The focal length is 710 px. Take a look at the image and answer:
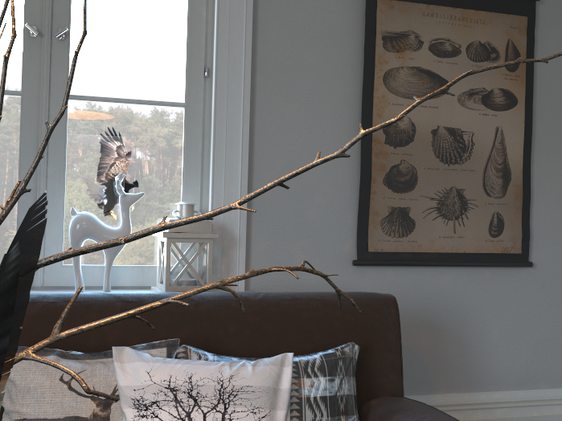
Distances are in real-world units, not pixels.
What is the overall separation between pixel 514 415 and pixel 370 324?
1161mm

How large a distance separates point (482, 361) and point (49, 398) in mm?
1846

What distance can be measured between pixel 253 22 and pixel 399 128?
692 millimetres

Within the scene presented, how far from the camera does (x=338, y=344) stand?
2.10m

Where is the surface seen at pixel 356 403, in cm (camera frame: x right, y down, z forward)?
(21, 53, 196)

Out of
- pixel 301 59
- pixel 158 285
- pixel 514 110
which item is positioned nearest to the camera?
pixel 158 285

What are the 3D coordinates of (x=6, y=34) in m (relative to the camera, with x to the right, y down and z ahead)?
(-0.95, -0.61, 2.51)

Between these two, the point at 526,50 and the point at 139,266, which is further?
the point at 526,50

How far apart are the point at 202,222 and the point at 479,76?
1287 millimetres

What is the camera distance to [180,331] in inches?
78.7

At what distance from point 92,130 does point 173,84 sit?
34 centimetres

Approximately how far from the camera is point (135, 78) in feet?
8.59

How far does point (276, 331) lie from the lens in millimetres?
2065

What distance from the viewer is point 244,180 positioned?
263cm

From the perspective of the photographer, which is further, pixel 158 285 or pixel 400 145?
pixel 400 145

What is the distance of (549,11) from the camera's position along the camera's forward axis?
118 inches

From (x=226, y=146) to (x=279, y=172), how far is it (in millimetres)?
225

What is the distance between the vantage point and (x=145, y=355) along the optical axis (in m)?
1.76

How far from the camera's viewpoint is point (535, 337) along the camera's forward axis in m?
2.97

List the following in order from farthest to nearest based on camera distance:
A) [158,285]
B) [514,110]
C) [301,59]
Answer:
1. [514,110]
2. [301,59]
3. [158,285]

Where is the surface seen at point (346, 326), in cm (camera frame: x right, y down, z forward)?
(19, 35, 212)

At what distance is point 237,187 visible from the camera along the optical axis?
2.64 meters
